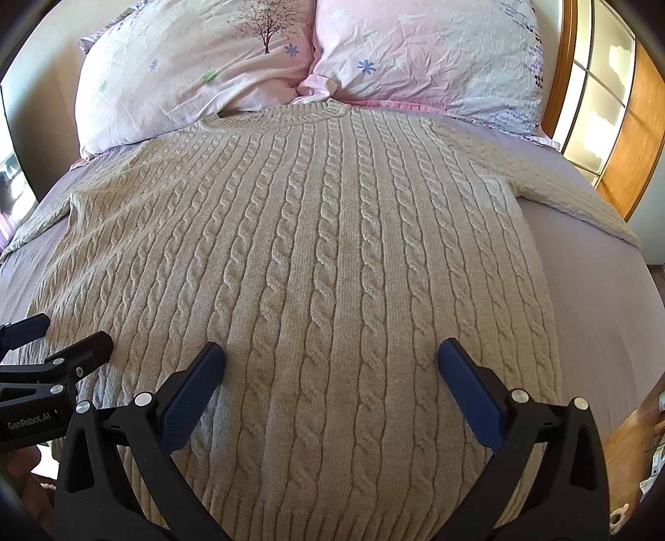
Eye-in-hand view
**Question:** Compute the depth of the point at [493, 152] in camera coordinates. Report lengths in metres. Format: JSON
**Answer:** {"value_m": 0.266}

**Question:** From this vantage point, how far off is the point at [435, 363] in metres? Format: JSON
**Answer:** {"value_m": 0.109}

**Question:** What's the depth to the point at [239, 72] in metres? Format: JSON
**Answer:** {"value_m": 0.280}

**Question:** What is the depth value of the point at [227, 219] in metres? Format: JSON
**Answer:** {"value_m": 0.157}

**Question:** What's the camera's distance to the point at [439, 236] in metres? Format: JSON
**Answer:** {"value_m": 0.156}

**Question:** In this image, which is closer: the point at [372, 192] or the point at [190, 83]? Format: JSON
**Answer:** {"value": "point at [372, 192]"}

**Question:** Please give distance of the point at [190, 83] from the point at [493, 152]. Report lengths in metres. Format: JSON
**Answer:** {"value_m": 0.458}

